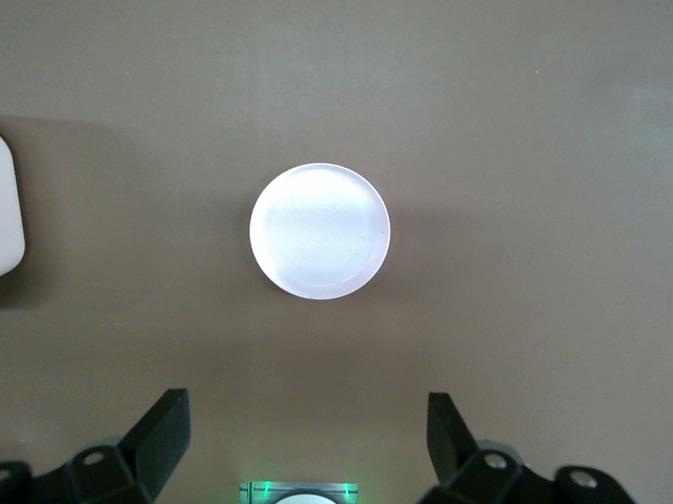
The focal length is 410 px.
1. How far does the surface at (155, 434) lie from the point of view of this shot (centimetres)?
Around 12.2 cm.
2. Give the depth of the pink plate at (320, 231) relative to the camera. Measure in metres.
Around 0.552 m.
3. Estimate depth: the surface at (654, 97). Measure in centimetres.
Around 52.1 cm.
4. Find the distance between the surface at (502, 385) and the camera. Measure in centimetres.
Around 63.0 cm.
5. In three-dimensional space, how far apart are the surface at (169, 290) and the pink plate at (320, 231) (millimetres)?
Around 228 mm.
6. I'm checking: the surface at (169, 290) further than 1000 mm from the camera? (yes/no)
No.
